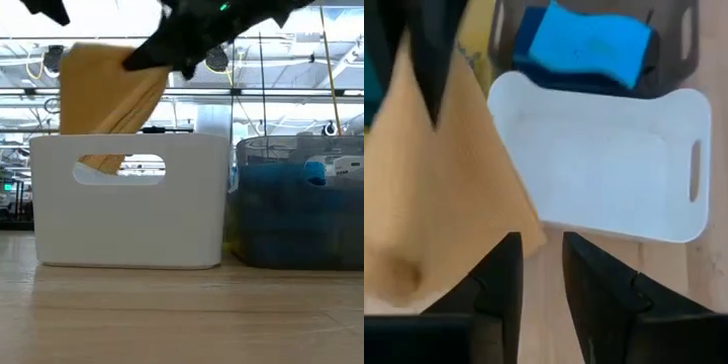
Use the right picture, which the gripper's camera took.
<question>Am I to the right of the white bin at x=606, y=173, meaning I should slide left?
(A) No (B) Yes</question>
<answer>A</answer>
<question>how much do we shift the wrist sideways to center the fingers on the orange-tan cloth at x=424, y=182
(A) left: 5 centimeters (B) right: 5 centimeters</question>
<answer>A</answer>
<question>What's the forward offset of the white bin at x=606, y=173 from the fingertips along the tool axis?
(A) 15 centimeters (B) 24 centimeters</question>
<answer>B</answer>
<question>Compute the depth of the orange-tan cloth at x=424, y=182 in camera coordinates.
(A) 14 centimeters (B) 7 centimeters</question>
<answer>A</answer>
